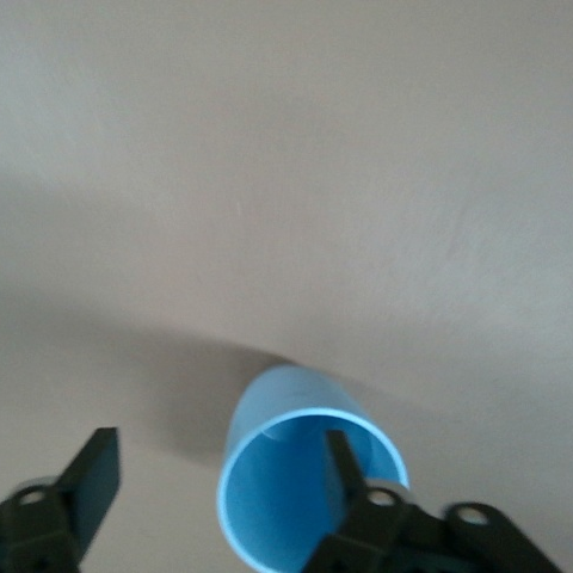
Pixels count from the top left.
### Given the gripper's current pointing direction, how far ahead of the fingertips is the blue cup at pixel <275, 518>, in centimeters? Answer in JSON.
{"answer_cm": 4.9}

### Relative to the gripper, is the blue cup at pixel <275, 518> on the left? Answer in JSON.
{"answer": false}

